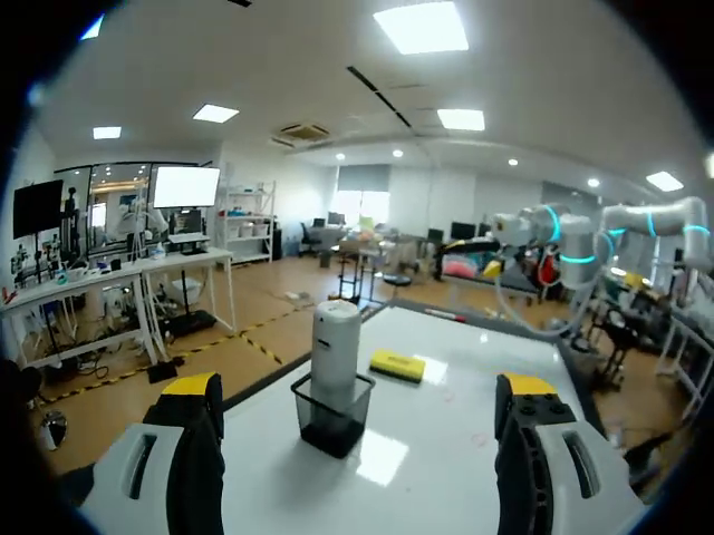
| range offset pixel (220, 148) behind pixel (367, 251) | 1.31 m. |
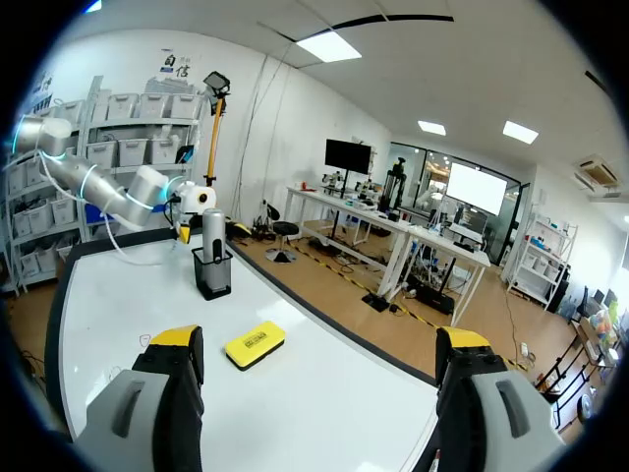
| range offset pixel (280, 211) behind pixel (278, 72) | 1.06 m. |
